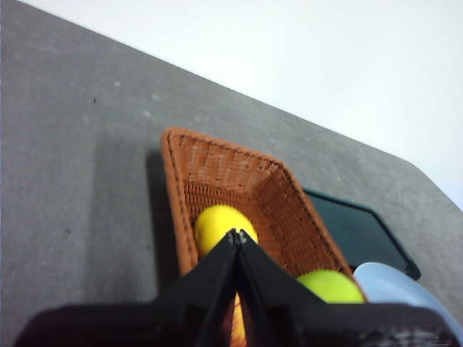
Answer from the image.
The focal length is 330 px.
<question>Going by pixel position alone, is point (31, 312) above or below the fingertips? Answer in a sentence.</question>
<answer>In the picture, point (31, 312) is below the fingertips.</answer>
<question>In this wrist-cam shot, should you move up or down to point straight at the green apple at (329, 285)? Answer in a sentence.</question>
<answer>In the wrist camera frame, the gripper points at the green apple at (329, 285) by going down.</answer>
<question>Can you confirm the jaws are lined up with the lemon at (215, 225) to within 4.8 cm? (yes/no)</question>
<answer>No</answer>
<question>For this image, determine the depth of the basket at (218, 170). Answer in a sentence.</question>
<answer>The scene depth at the basket at (218, 170) is 44.2 cm.</answer>
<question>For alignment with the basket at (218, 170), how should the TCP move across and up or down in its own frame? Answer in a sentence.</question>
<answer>The alignment correction needed for the basket at (218, 170) in gripper coordinates is 2.5 cm to the left and 7.8 cm down.</answer>
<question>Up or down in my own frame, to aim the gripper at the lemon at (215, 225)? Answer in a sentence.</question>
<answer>To aim directly at the lemon at (215, 225), the end effector must shift, in its own frame, down.</answer>
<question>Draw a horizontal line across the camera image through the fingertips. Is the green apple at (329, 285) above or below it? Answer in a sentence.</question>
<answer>The green apple at (329, 285) appears below the fingertips in the camera image.</answer>
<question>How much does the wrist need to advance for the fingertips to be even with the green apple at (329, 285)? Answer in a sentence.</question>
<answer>In the gripper's forward direction, the gap from the tips to the green apple at (329, 285) measures 12.2 cm.</answer>
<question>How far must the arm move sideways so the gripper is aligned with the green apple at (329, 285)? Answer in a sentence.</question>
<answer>Measured sideways from the fingers, the position of the green apple at (329, 285) is 8.1 cm to the right.</answer>
